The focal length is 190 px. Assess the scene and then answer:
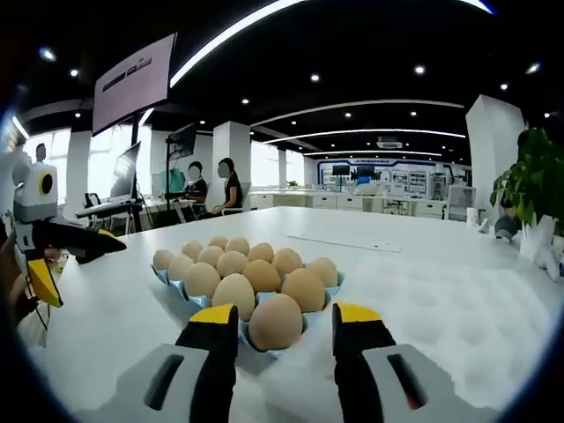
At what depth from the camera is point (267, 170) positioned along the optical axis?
243.11 inches

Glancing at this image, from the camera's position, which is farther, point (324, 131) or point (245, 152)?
point (324, 131)

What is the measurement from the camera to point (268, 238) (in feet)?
1.66

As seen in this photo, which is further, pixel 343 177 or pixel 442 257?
pixel 343 177

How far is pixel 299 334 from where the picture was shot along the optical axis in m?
0.12

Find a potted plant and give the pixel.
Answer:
(533,194)

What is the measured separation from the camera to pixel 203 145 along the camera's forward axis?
493.9 centimetres

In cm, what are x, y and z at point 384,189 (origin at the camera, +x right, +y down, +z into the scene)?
(170.1, -49.4, 283.3)

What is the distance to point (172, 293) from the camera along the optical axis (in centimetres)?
20.7

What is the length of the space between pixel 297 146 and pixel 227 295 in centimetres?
645.0

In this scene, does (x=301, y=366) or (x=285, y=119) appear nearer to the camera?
(x=301, y=366)

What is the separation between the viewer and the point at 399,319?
0.388 ft

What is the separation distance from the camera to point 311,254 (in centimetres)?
38.1

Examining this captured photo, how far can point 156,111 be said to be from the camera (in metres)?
3.04

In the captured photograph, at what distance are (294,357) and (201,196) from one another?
276.9 cm

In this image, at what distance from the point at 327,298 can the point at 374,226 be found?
0.55 meters

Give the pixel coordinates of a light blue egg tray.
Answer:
[167,280]

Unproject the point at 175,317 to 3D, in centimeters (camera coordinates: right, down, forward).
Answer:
(-12.3, 11.1, 16.1)

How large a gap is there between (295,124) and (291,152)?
3.875 ft
